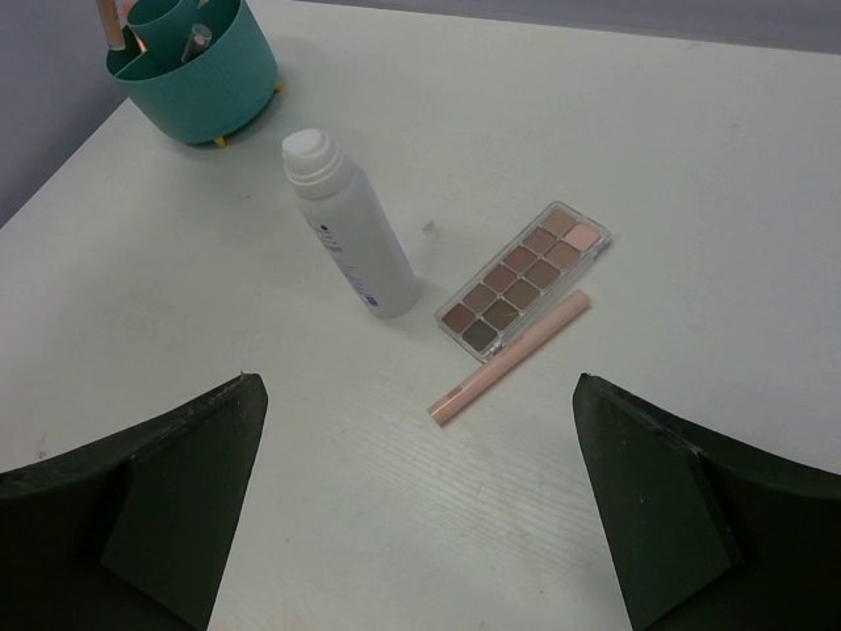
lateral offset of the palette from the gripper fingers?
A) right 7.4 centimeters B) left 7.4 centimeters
A) right 7.4 centimeters
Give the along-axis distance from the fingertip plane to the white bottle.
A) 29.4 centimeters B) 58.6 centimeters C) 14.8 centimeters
C) 14.8 centimeters
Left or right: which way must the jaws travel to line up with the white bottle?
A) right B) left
B) left
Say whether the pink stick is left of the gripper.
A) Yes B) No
B) No
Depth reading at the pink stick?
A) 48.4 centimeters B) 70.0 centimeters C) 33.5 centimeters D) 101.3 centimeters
C) 33.5 centimeters
